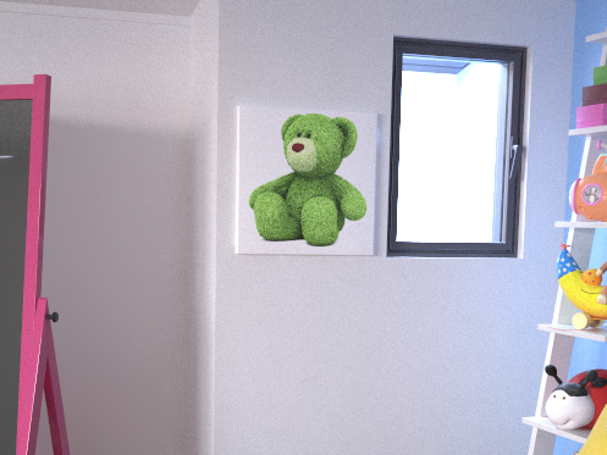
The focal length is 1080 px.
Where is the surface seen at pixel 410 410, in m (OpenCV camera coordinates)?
(0.35, 0.60, 3.51)

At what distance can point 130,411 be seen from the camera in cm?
357

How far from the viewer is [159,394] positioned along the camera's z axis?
11.8 ft

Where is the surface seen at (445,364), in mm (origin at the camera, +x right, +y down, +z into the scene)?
(467, 450, 3546)

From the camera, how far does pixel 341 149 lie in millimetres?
3396

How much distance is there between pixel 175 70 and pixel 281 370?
3.44ft

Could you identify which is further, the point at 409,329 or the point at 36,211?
the point at 409,329

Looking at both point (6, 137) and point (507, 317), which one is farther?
point (507, 317)

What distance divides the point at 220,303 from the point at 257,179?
389mm

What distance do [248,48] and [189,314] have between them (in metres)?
0.89

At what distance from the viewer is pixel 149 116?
3585 millimetres

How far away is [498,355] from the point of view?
3.61 meters

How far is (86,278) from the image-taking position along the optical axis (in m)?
3.52

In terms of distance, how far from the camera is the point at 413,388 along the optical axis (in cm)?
351

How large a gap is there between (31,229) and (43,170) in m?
0.16

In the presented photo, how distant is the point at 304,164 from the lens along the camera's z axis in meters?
3.36

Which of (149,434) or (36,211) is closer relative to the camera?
(36,211)

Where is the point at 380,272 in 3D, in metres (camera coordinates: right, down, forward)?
(0.25, 0.15, 3.47)

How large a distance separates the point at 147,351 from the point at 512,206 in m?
1.31

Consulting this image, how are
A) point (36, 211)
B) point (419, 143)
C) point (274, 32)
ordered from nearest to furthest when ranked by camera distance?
1. point (36, 211)
2. point (274, 32)
3. point (419, 143)

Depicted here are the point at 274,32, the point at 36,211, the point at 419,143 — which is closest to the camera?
the point at 36,211

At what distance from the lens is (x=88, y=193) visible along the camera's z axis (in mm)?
3519

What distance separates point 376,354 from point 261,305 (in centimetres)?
42
